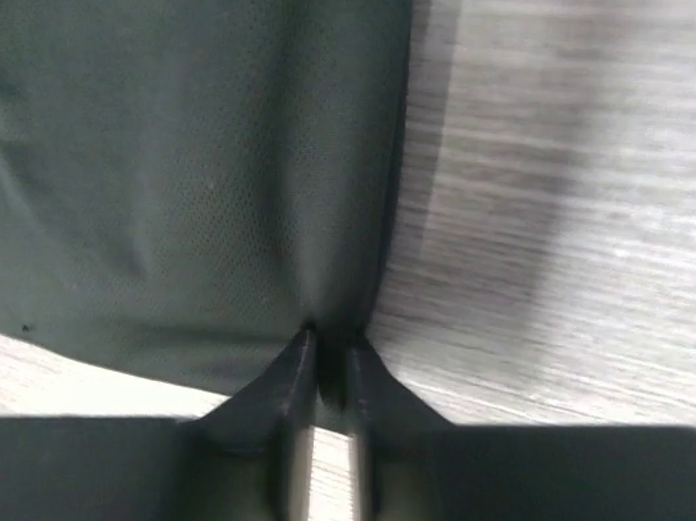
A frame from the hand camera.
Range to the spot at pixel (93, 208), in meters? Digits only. 0.159
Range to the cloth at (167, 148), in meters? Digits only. 0.136
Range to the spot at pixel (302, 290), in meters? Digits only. 0.142
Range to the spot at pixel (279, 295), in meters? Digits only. 0.145
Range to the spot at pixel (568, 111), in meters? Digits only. 0.106
